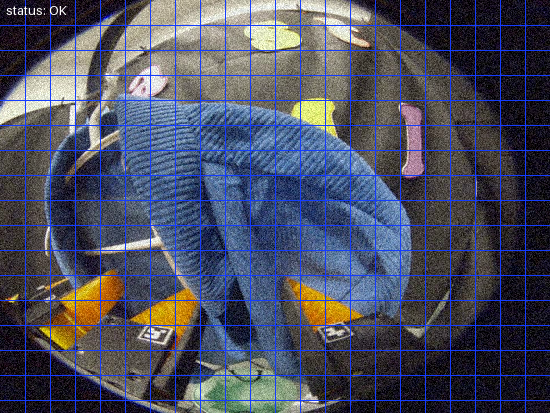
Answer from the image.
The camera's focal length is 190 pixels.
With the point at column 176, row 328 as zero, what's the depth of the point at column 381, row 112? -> 381 millimetres more distance.
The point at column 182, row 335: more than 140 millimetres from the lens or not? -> No
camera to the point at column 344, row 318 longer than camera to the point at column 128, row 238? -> No
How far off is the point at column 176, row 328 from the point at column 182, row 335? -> Roughly 8 millimetres in a straight line.
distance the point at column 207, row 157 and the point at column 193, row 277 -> It comes to 73 millimetres.
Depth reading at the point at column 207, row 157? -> It's about 88 millimetres away.
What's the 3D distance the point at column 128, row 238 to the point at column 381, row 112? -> 690 millimetres or so.
